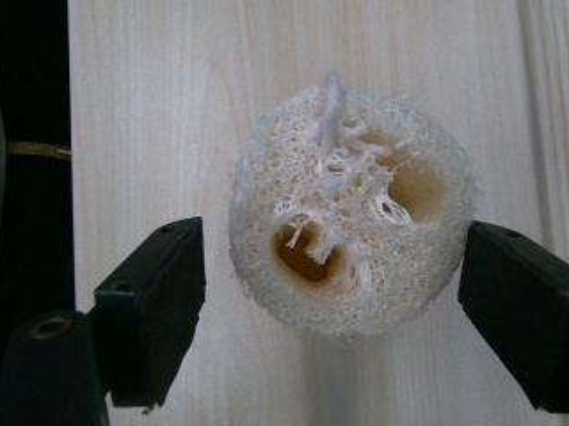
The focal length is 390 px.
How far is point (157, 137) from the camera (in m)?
0.176
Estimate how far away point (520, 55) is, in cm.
17.1
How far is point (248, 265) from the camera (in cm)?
9.2
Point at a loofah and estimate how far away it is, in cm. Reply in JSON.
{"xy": [351, 208], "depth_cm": 9.2}
